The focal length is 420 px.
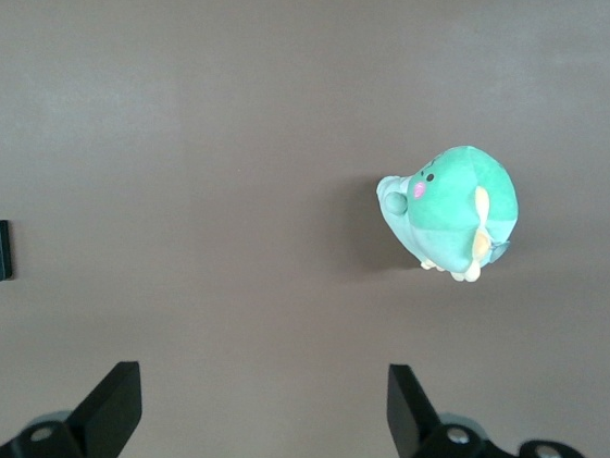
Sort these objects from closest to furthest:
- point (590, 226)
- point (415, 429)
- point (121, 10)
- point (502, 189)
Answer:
1. point (415, 429)
2. point (502, 189)
3. point (121, 10)
4. point (590, 226)

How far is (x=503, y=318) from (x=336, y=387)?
25.8 cm

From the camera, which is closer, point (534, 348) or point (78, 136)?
point (78, 136)

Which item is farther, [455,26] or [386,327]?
[386,327]

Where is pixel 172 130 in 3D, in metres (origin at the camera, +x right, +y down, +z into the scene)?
(-0.174, -0.130, 0.546)

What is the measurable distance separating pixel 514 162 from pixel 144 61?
50.2 cm

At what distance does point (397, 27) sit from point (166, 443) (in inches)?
26.33

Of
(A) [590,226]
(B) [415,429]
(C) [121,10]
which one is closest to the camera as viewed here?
(B) [415,429]

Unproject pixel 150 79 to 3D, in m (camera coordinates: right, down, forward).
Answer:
(-0.200, -0.193, 0.534)

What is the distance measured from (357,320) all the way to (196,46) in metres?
0.425

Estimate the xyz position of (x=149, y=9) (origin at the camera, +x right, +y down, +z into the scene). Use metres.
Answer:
(-0.196, -0.278, 0.519)

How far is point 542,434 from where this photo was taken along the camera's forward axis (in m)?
0.633

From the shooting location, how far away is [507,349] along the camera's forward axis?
0.607 meters

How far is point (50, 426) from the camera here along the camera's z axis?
0.422 ft

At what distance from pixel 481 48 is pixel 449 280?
0.307 m

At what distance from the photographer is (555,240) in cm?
57.9

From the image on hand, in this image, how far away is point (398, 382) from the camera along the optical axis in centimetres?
13.7

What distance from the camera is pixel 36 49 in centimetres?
52.6

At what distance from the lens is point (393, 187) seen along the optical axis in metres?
0.505

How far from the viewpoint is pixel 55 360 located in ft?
1.977

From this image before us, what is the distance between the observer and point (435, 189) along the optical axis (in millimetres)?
405

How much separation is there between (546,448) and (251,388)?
0.564m

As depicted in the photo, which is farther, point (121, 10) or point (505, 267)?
point (505, 267)
